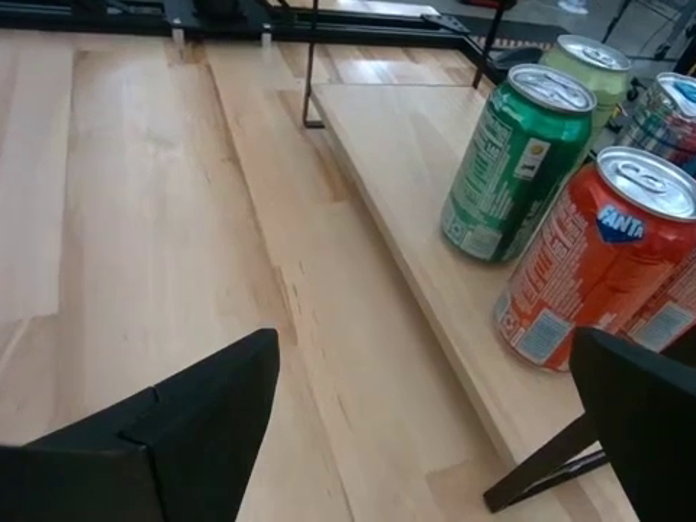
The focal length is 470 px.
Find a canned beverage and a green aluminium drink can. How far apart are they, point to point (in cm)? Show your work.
Canned beverage: pixel (619, 229), depth ≈ 21.2 cm
Green aluminium drink can: pixel (529, 137), depth ≈ 26.4 cm
Gap across the image ≈ 6.2 cm
Depth gap = 26.4 - 21.2 = 5.2 cm
Total distance = √(gap across the image² + depth gap²) = √(6.2² + 5.2²) = 8.1 cm
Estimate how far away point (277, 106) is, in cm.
51.7
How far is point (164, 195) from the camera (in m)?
0.384
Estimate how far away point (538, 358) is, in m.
0.275
